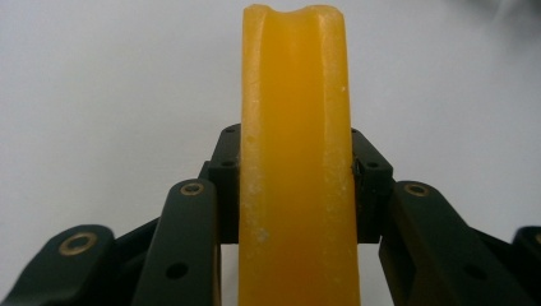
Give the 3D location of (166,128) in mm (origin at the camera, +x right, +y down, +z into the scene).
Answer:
(-65, -16, 172)

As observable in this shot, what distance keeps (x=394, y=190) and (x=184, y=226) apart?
5.5cm

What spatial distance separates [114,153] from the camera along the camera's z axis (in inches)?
6.47

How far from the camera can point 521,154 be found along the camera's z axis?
7.61 inches

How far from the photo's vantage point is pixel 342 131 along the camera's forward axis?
0.264 feet

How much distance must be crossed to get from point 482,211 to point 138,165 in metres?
0.220

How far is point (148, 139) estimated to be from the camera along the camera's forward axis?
6.64 inches

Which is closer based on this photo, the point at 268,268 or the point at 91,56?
the point at 268,268

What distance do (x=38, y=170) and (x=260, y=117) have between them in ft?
0.502

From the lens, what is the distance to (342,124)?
0.265 feet

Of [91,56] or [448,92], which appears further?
[448,92]

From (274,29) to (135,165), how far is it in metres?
0.122

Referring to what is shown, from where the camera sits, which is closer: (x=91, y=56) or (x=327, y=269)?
(x=327, y=269)

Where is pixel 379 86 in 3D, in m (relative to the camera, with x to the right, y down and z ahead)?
(0.077, -0.047, 0.195)

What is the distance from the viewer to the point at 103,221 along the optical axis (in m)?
0.154

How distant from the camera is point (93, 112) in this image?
0.556 feet

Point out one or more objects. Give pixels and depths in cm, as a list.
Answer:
- sponge (295, 158): 7.7 cm

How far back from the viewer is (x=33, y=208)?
0.152 m
